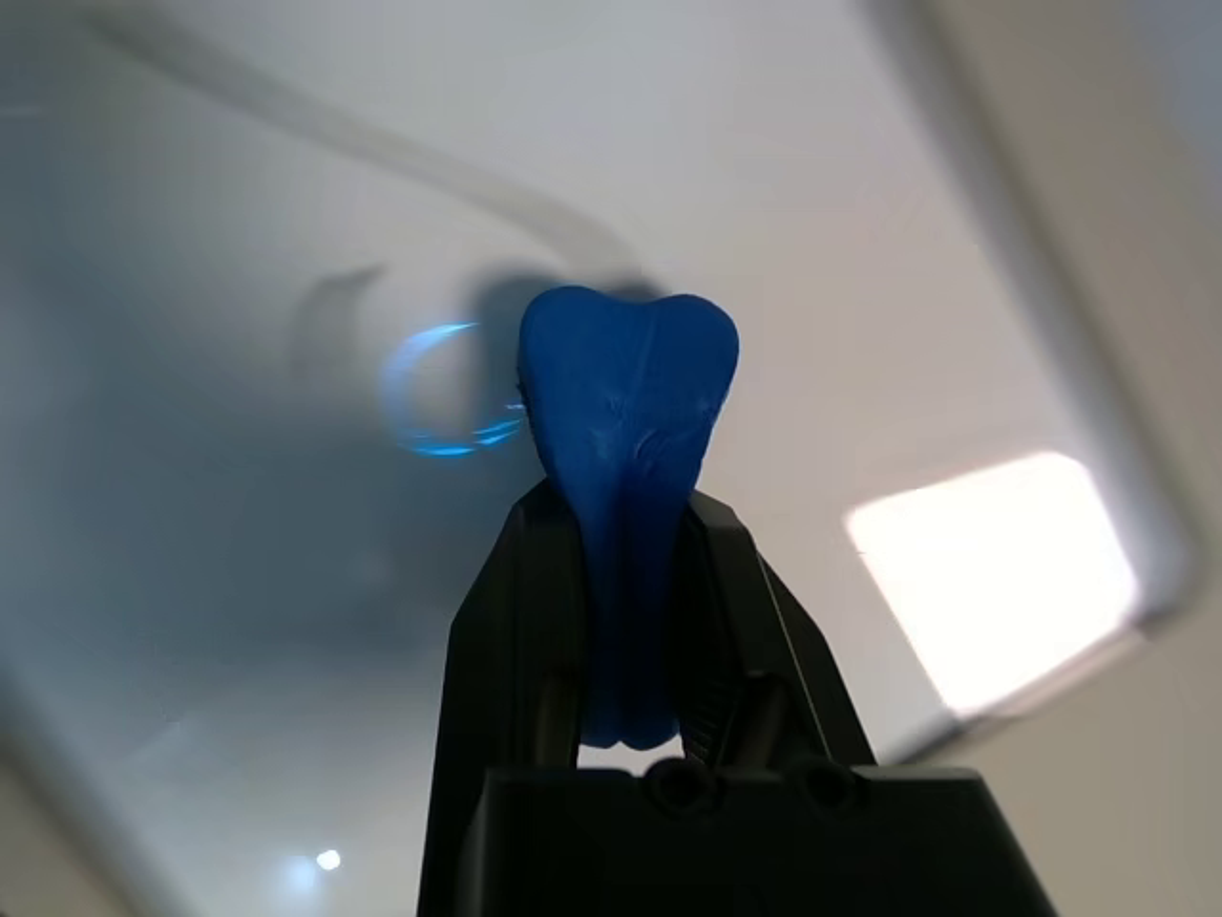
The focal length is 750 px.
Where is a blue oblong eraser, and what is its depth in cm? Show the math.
Pixel: (627, 438)
Endpoints: (600, 746), (632, 300)
Size in the image = sqrt((632 - 600)^2 + (746 - 300)^2) = 447 px
Real size: about 7.2 cm
Distance from the camera = focal length * real size / size in the image = 750 * 7.2 / 447 = 12.1 cm
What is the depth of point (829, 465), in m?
0.167
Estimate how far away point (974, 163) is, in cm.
16.1
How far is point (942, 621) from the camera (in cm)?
18.0
